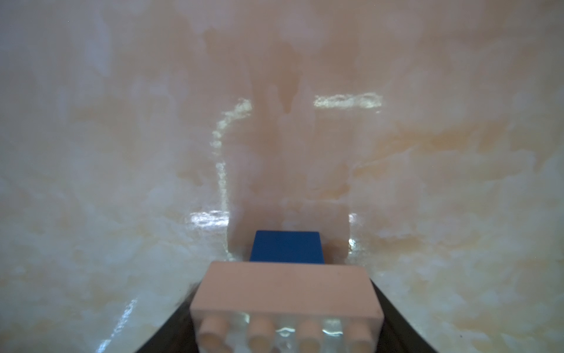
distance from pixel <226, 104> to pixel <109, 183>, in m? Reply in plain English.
distance from pixel <226, 104> to pixel <109, 183> is roughly 0.068 metres
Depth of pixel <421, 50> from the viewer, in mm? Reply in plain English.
The estimated depth of pixel <421, 50> from the camera is 72 millimetres.
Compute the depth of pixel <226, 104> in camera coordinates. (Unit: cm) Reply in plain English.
Along the camera's viewing axis, pixel <226, 104> is 8.1 centimetres out.
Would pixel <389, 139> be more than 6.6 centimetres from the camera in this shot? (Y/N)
Y
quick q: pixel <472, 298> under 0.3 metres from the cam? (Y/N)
Y
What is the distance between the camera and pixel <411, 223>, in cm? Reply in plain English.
Pixel <411, 223> has a depth from the camera of 9.7 centimetres.
